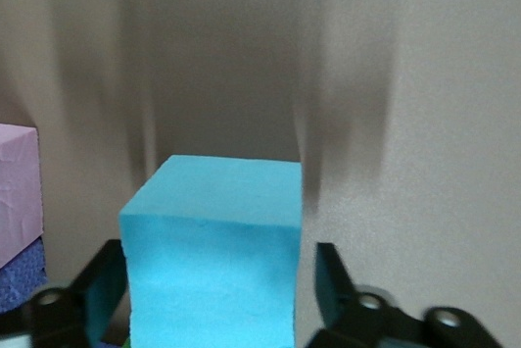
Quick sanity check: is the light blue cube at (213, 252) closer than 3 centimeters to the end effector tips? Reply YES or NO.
NO.

